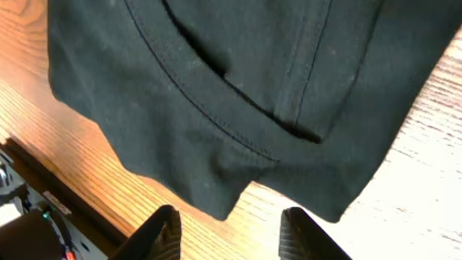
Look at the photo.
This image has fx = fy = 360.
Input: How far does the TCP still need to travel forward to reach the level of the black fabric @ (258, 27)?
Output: 10.2 centimeters.
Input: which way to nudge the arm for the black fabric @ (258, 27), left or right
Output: Right.
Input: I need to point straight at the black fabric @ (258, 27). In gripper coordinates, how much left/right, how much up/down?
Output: Right by 1.4 centimeters; up by 2.8 centimeters.
